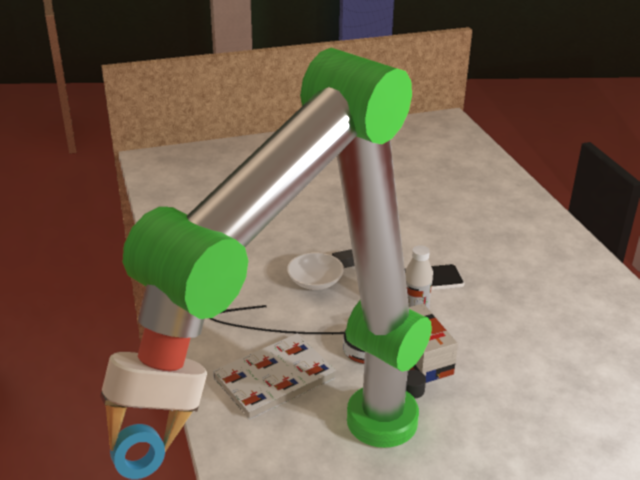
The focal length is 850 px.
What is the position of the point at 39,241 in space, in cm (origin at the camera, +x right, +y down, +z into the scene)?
(-110.1, 0.6, 333.7)

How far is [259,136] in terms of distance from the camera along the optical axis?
219.4cm

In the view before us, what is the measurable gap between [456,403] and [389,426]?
0.150 meters

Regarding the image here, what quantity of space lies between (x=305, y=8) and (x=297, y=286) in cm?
308.0

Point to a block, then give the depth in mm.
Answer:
[345,258], 1700 mm

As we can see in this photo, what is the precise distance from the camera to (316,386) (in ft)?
4.681

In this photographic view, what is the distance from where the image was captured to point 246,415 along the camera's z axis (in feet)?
4.493

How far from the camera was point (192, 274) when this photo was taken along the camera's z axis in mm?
808

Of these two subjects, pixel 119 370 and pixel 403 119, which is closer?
pixel 119 370

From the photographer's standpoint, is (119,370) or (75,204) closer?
(119,370)

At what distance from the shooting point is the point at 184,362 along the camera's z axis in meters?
0.905

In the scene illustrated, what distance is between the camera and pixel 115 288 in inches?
121.61

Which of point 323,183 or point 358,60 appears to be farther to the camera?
point 323,183

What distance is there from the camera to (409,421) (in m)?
1.316

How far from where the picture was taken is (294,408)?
4.544 feet

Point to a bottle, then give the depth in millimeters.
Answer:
(419, 277), 1504 millimeters

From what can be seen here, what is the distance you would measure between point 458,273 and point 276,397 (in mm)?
500

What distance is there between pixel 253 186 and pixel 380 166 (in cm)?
19.5

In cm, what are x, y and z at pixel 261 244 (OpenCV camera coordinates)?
(-12.3, 0.9, 178.0)
